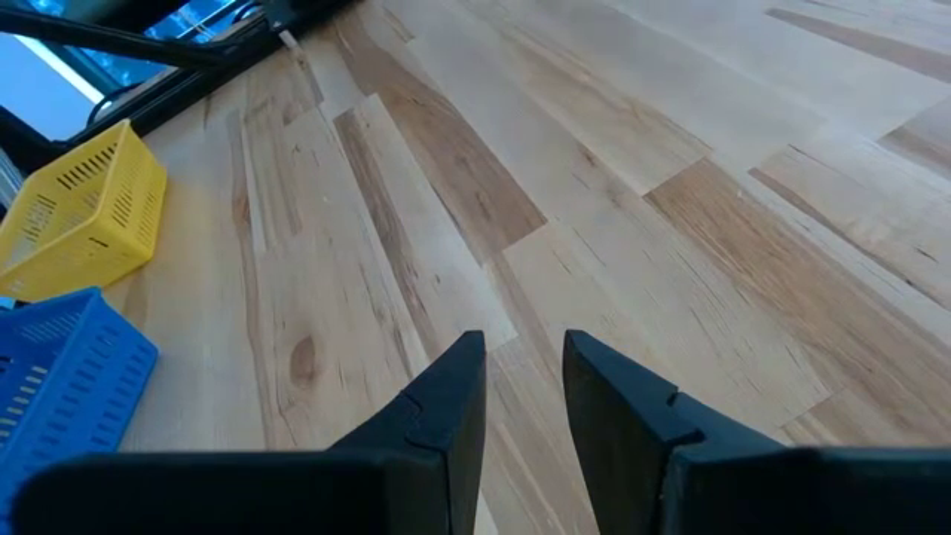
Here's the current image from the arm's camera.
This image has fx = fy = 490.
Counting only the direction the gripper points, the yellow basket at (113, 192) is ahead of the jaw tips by 27cm.
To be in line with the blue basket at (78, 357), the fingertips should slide 23cm left.
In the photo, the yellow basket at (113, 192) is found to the left of the gripper.
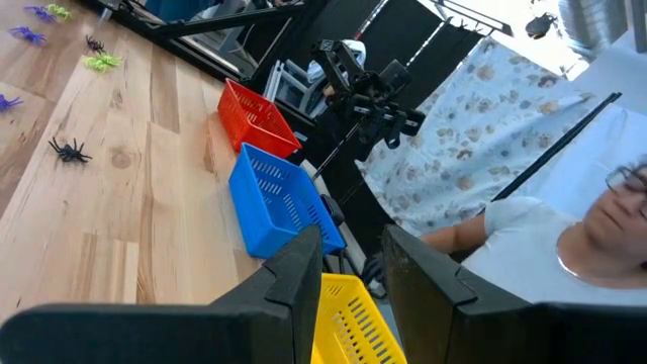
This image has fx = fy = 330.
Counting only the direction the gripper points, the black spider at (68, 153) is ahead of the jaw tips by 19cm.
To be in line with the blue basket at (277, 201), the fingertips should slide 8cm left.
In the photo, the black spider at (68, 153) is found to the left of the gripper.
